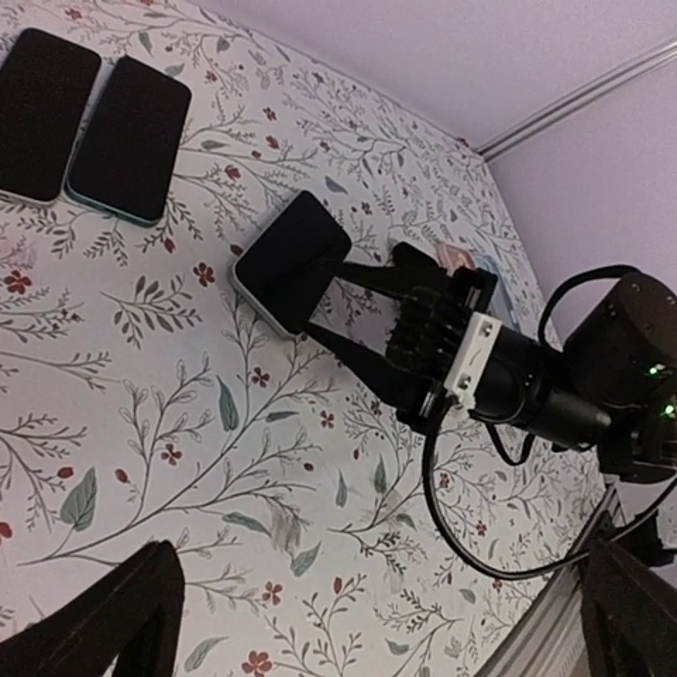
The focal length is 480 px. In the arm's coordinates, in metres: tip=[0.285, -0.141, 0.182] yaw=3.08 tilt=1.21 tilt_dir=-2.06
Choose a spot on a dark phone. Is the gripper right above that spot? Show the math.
Dark phone: pixel (19, 144)
Going straight down, the gripper lands at: (113, 567)
Offset right in the picture ≈ -0.134 m
Offset up in the picture ≈ 0.202 m
Picture right, in the arm's axes = (cos(yaw), sin(yaw)) = (cos(3.08), sin(3.08)) = (-0.998, 0.062)
Picture up, in the arm's axes = (-sin(yaw), cos(yaw)) = (-0.062, -0.998)
Move = offset right · picture right + offset up · picture up = -0.134 · (-0.998, 0.062) + 0.202 · (-0.062, -0.998) = (0.121, -0.210) m
Goal = tip + move = (0.285, -0.141) + (0.121, -0.210) = (0.406, -0.351) m
Length of the move = √(0.121² + (-0.210)²) = 0.242 m
Lined up (within 0.02 m)? 0.242 ≥ 0.02, so no
